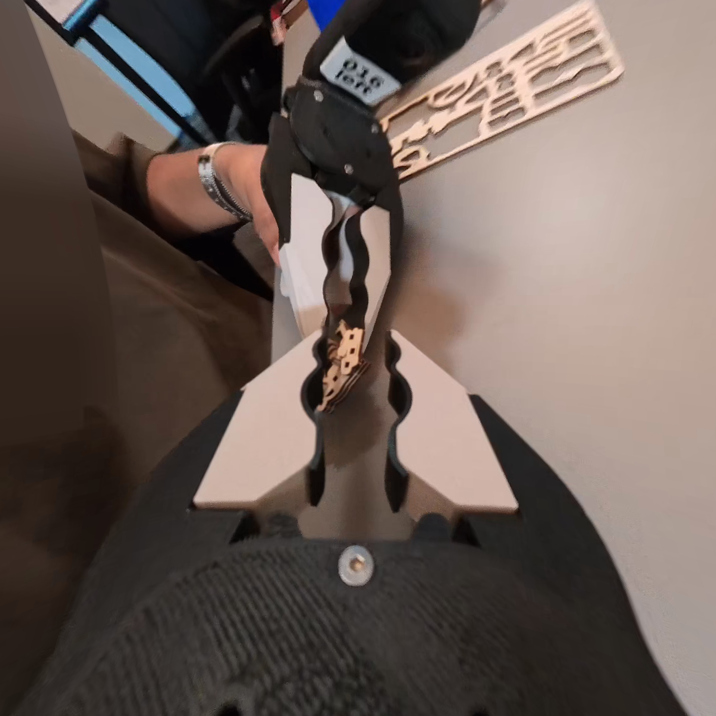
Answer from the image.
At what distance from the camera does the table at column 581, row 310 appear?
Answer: 15.0 cm
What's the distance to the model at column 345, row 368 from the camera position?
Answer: 16.3 cm
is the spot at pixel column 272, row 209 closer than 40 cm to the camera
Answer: Yep
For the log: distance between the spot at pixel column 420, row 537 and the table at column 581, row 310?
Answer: 14.9 cm
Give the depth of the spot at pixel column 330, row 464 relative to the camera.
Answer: 19.7 cm
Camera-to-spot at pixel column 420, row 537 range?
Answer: 5.7 cm
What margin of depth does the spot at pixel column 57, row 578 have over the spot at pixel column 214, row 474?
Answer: 9.7 cm
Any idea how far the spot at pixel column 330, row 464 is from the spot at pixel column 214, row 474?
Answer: 13.6 cm
